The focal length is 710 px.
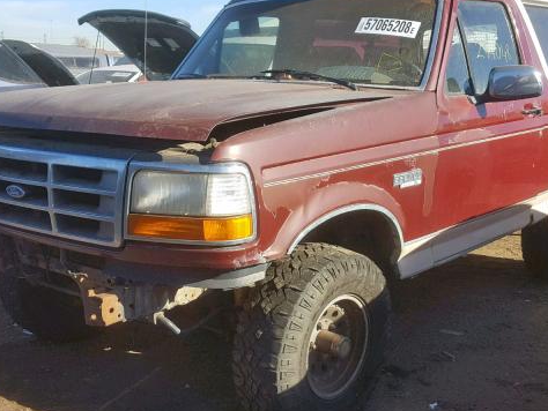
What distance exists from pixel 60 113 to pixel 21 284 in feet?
4.55

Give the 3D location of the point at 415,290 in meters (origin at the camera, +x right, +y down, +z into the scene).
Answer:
(1.04, 0.63, 5.22)

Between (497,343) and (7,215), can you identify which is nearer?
(7,215)

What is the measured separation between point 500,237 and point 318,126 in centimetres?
195

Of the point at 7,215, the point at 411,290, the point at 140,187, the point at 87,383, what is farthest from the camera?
the point at 411,290

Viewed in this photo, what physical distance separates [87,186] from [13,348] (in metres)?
1.93

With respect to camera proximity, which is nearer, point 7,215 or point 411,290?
point 7,215

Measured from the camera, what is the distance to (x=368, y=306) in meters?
3.26

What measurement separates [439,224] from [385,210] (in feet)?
1.86

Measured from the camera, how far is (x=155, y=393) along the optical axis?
3.63 metres

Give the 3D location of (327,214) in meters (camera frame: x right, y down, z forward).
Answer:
(0.22, 0.04, 2.94)

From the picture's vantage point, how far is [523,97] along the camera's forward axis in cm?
386

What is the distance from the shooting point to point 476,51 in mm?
4060

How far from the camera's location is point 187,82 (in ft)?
12.5

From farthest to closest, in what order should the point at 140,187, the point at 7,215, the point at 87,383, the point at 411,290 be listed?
the point at 411,290 > the point at 87,383 > the point at 7,215 > the point at 140,187

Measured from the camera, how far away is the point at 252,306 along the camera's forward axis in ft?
9.68

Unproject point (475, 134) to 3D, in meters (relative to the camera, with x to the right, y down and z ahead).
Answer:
(1.09, -0.39, 3.82)

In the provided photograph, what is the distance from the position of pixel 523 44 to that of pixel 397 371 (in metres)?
2.21

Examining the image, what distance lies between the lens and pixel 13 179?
3.00 meters

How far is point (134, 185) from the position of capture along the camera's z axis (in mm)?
2619

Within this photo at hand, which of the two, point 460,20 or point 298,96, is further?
point 460,20

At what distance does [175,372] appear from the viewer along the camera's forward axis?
12.7 feet

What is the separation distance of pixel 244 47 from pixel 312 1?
1.66 ft
